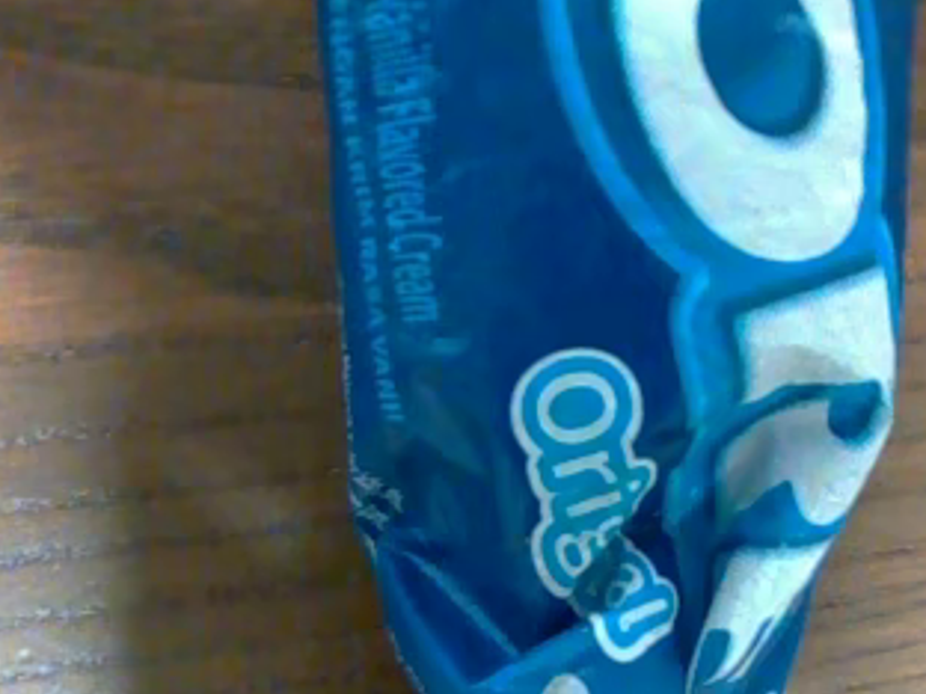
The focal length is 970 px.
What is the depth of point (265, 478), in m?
0.10
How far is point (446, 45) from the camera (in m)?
0.06
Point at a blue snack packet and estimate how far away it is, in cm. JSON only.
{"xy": [621, 126], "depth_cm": 6.1}
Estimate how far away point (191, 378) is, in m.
0.10
